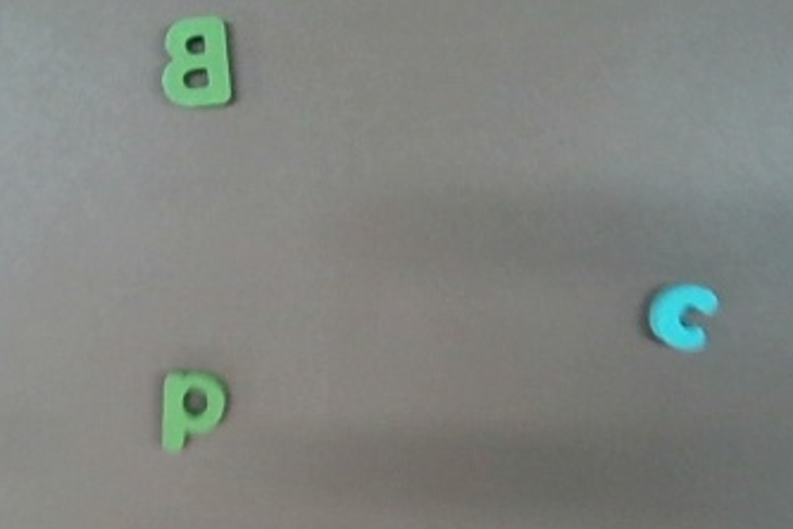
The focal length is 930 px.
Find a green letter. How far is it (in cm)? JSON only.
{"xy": [196, 77], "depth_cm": 35.3}
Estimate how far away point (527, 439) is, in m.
0.389
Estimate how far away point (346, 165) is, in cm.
36.2
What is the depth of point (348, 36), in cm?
35.0
